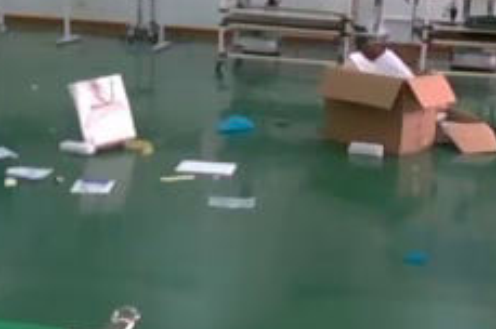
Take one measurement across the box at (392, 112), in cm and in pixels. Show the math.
Real size ≈ 59.3 cm
Edge pixels: (324, 107), (436, 116)
Size in pixels = sqrt((436 - 324)^2 + (116 - 107)^2) = 112 px
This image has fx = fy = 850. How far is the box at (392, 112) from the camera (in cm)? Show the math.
Depth = focal length * real size / size in pixels = 850 * 59.3 / 112 = 450.0 cm
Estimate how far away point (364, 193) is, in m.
3.85
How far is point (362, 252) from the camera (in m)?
3.18
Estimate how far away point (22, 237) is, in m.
3.03
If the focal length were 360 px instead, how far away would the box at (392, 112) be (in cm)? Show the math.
Depth = focal length * real size / size in pixels = 360 * 59.3 / 112 = 190.6 cm
